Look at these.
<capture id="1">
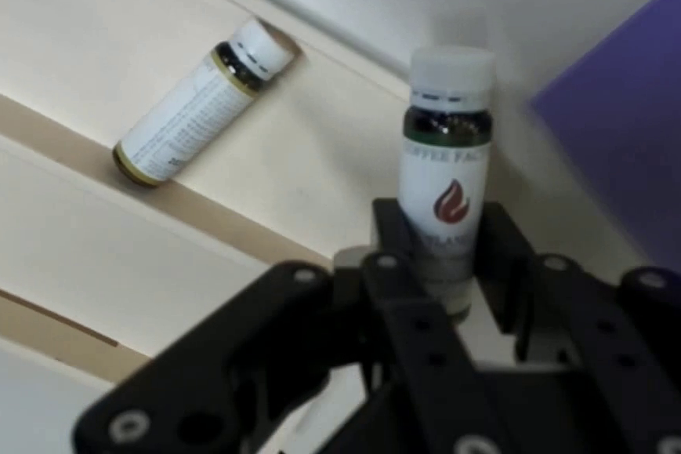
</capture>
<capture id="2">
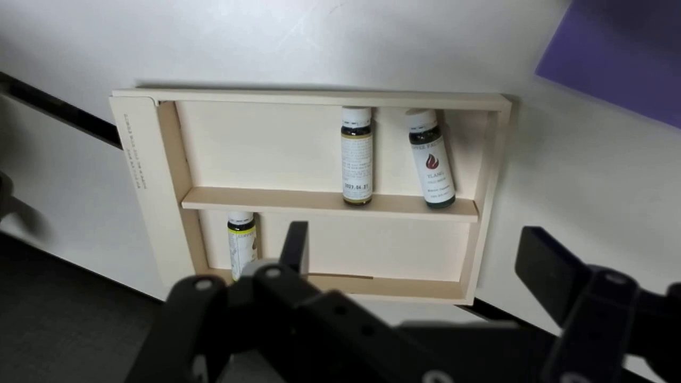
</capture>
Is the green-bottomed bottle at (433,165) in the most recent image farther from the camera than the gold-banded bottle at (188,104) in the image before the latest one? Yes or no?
yes
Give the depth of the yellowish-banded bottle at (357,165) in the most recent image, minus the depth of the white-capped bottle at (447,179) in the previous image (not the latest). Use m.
0.145 m
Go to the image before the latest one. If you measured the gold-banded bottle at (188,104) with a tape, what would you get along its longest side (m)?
0.082 m
